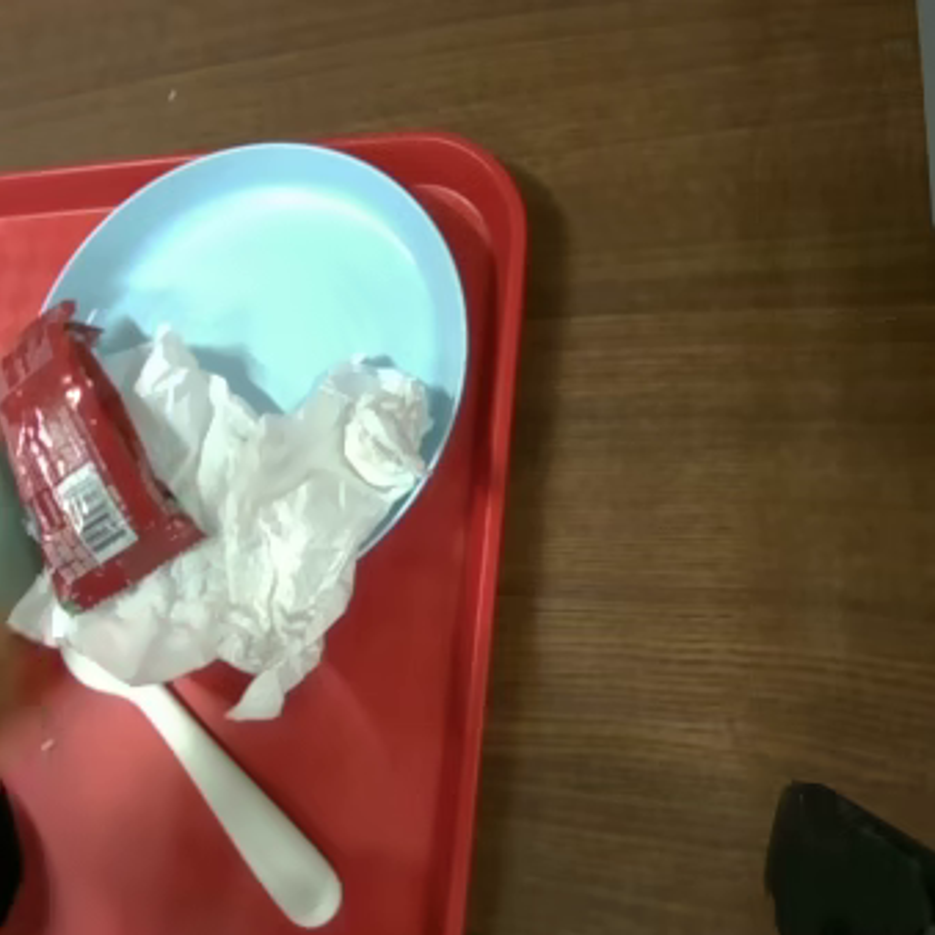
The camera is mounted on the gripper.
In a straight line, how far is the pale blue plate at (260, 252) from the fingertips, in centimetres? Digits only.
30
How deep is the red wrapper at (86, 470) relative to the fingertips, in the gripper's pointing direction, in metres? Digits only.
0.22
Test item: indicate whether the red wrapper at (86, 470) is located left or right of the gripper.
left
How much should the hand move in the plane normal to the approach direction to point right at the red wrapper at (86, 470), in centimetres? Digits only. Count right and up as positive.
-11, -5
